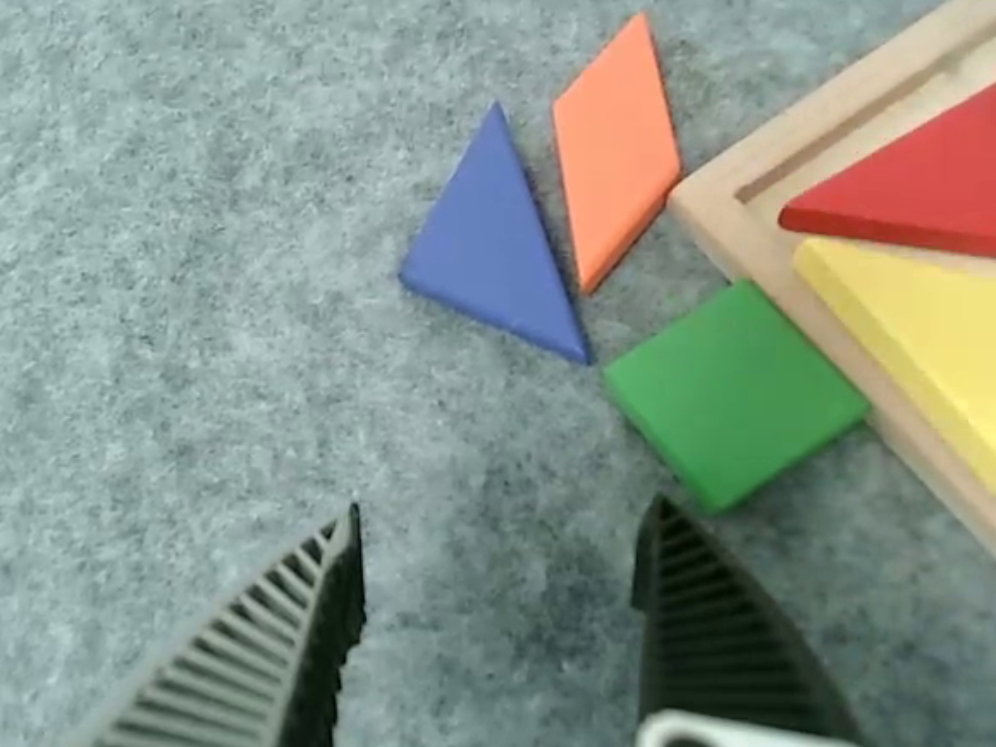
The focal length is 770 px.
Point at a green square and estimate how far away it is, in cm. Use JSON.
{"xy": [731, 393], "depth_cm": 15.1}
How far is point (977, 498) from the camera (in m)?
0.138
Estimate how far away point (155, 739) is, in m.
0.082
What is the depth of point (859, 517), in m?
0.149
